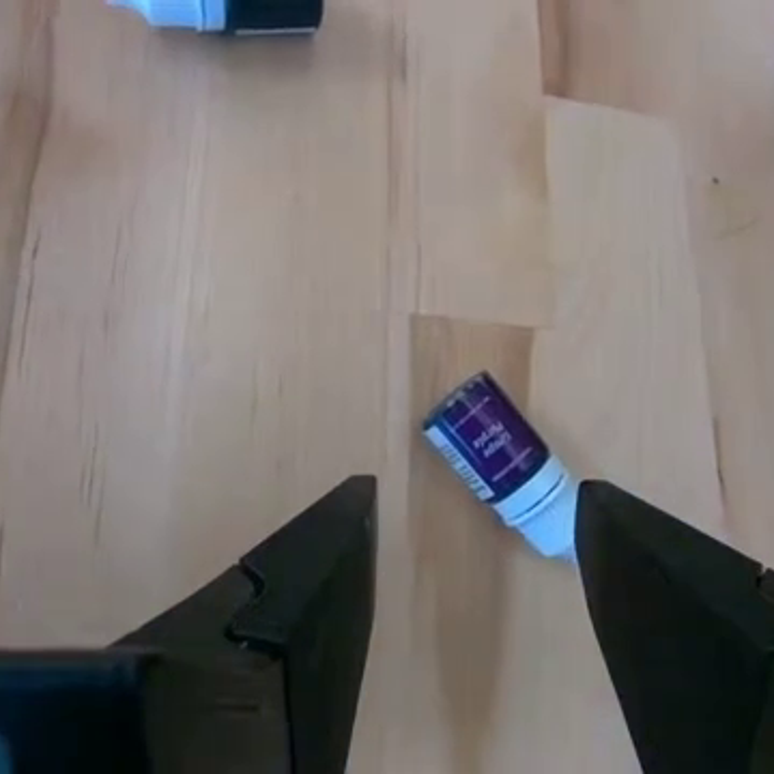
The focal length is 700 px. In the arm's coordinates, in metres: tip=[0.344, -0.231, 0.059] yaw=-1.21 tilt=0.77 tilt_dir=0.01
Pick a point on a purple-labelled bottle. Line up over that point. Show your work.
Purple-labelled bottle: pixel (491, 456)
Where the gripper would land: (408, 552)
Offset right in the image ≈ 0.012 m
Offset up in the image ≈ 0.018 m
Image right, in the arm's axes = (cos(yaw), sin(yaw)) = (cos(-1.21), sin(-1.21)) = (0.353, -0.936)
Image up, in the arm's axes = (-sin(yaw), cos(yaw)) = (0.936, 0.353)
Move = offset right * image right + offset up * image up = 0.012 * (0.353, -0.936) + 0.018 * (0.936, 0.353) = (0.021, -0.005) m
Target = tip + move = (0.344, -0.231) + (0.021, -0.005) = (0.365, -0.236) m
Length of the move = sqrt(0.021^2 + (-0.005)^2) = 0.022 m
Lined up before moving (within 0.02 m)? 0.022 >= 0.02, so no
